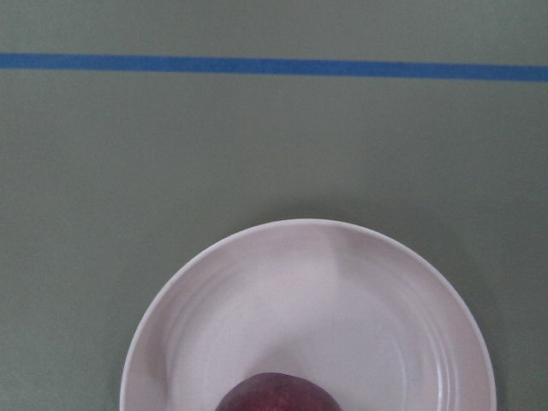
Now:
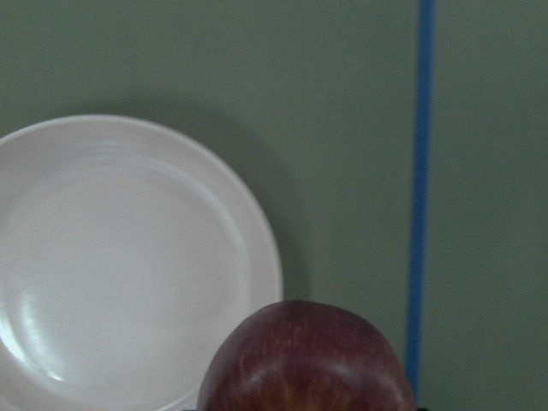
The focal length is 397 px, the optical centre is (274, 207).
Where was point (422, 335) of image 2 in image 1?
out of view
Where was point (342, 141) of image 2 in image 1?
out of view
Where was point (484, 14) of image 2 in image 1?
out of view
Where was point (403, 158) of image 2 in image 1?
out of view
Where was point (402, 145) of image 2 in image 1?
out of view
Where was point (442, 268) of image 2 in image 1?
out of view
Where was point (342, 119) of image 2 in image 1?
out of view
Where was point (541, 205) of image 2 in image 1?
out of view
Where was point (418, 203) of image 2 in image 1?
out of view
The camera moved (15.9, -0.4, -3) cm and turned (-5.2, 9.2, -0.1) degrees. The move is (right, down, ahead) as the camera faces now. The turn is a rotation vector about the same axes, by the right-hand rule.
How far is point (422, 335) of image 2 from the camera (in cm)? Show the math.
In image 1: out of view, so can't triangulate
Depth ≈ 28.6 cm
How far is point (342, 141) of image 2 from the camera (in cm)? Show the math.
In image 1: out of view, so can't triangulate
Depth ≈ 27.9 cm
